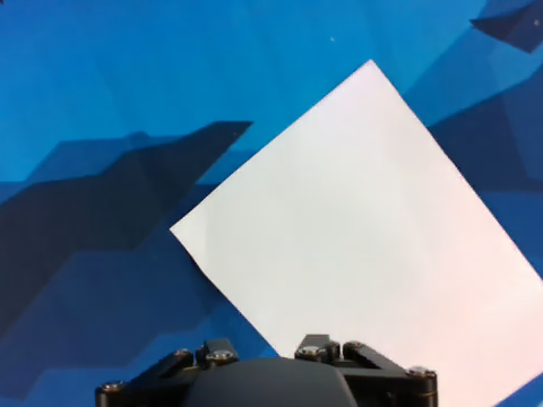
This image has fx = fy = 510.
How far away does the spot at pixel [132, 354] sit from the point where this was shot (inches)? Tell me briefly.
Roughly 17.1 inches from the viewpoint.
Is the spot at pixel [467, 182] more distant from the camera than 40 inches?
no
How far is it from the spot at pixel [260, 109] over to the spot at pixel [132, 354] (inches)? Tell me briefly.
Around 9.2 inches, point to point.
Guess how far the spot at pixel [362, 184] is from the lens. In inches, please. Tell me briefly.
It's roughly 16.0 inches from the lens.
